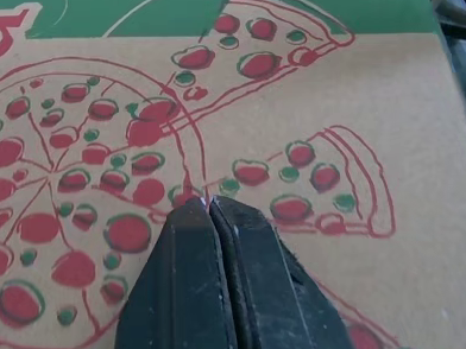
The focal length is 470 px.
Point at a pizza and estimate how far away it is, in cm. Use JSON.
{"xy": [323, 185], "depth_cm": 10.9}
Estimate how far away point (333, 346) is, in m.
0.06
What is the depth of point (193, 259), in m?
0.07
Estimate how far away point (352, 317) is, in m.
0.09
